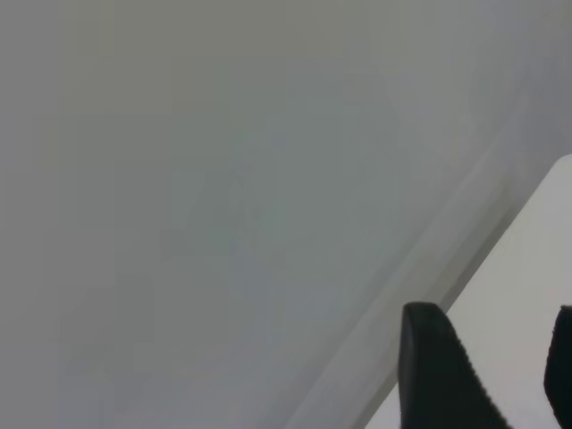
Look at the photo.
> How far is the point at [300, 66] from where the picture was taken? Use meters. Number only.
0.51
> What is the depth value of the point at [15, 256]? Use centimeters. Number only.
39
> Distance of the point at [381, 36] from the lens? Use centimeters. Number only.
58
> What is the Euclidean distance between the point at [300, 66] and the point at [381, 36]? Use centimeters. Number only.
12
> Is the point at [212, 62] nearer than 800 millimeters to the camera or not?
yes
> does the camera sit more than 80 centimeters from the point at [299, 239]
no
